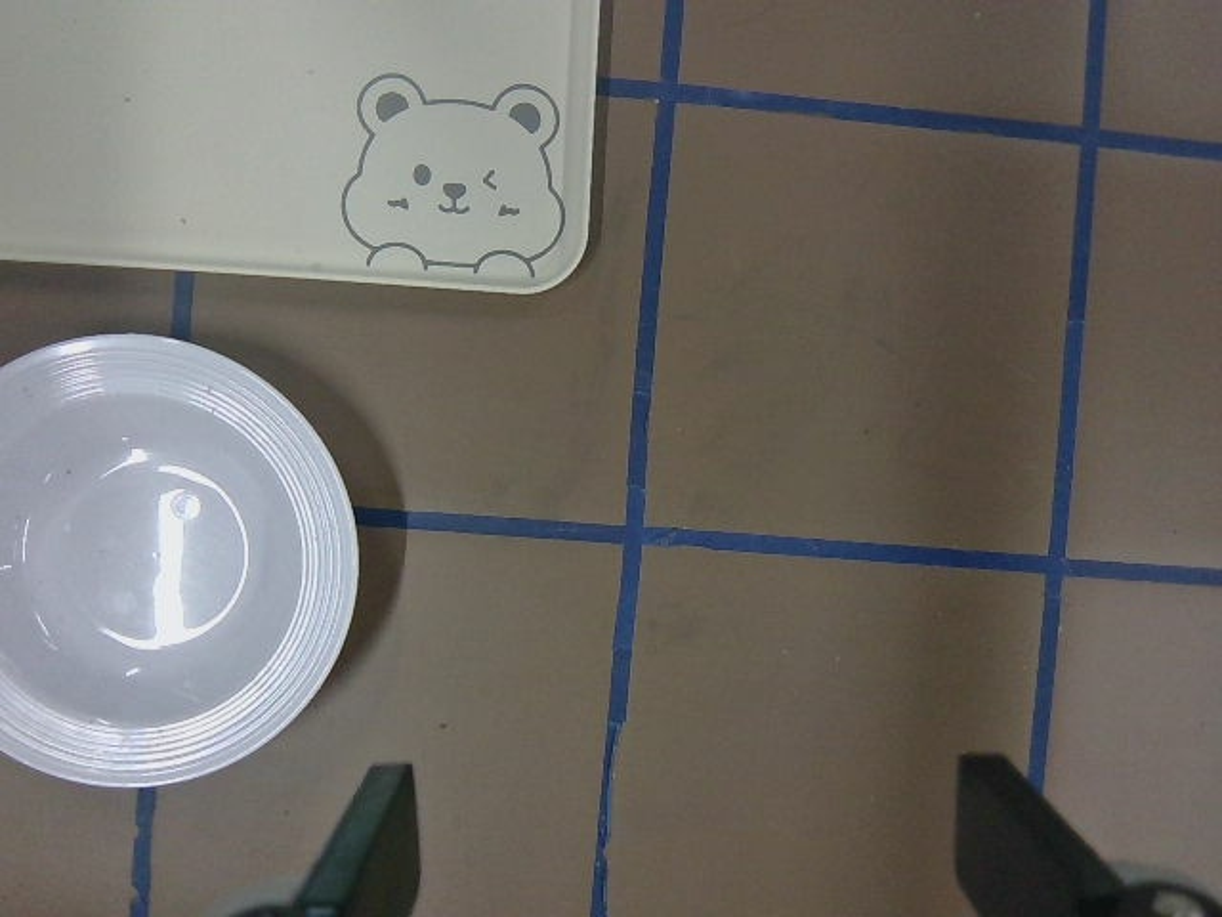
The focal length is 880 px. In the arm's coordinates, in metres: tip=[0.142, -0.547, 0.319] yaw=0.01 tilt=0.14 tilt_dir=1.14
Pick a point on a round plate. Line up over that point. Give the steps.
Round plate: pixel (165, 553)
Where the gripper would land: (604, 587)
Gap right in the picture ≈ -0.230 m
Gap up in the picture ≈ 0.024 m
Picture right, in the arm's axes = (cos(yaw), sin(yaw)) = (cos(0.01), sin(0.01)) = (1.000, 0.010)
Picture up, in the arm's axes = (-sin(yaw), cos(yaw)) = (-0.010, 1.000)
Move = gap right × picture right + gap up × picture up = -0.230 × (1.000, 0.010) + 0.024 × (-0.010, 1.000) = (-0.230, 0.022) m
New position = tip + move = (0.142, -0.547) + (-0.230, 0.022) = (-0.088, -0.525) m
Length of the move = √((-0.230)² + 0.022²) = 0.231 m
Already lined up (within 0.02 m)? 0.231 ≥ 0.02, so no
